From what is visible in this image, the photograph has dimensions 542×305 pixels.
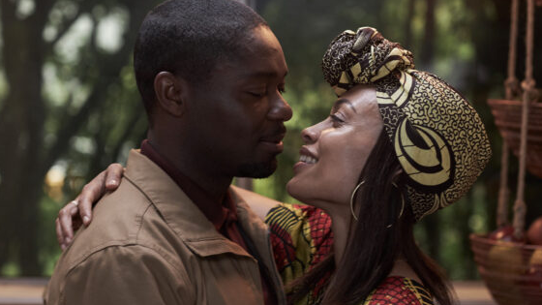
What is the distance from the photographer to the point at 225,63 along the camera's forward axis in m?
1.32

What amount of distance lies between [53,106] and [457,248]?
1816mm

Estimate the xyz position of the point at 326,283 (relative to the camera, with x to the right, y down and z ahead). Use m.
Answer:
(0.12, 0.28, 1.55)

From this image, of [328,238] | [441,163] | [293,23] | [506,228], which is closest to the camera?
[441,163]

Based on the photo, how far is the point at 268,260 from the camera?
1539 millimetres

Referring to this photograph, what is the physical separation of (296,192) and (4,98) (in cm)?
200

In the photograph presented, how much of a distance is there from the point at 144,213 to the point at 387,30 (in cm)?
190

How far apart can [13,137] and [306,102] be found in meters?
1.26

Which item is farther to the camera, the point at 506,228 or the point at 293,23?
the point at 293,23

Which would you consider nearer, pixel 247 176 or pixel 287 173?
pixel 247 176

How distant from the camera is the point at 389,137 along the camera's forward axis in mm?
1366

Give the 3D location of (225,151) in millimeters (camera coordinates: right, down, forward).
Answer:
(-86, -2, 1369)

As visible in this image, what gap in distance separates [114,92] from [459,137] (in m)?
1.98

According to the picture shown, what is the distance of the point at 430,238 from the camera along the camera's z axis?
301 centimetres

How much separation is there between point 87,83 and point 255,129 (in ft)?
6.07

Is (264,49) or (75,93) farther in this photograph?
(75,93)

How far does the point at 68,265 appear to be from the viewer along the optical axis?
125cm

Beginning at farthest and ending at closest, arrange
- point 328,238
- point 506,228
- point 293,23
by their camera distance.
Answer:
point 293,23, point 506,228, point 328,238

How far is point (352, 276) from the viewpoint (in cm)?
137

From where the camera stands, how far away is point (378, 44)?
1.42 meters

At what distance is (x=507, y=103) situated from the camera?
211cm

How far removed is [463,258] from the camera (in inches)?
119

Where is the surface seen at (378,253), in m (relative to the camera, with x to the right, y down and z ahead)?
(0.21, 0.19, 1.37)
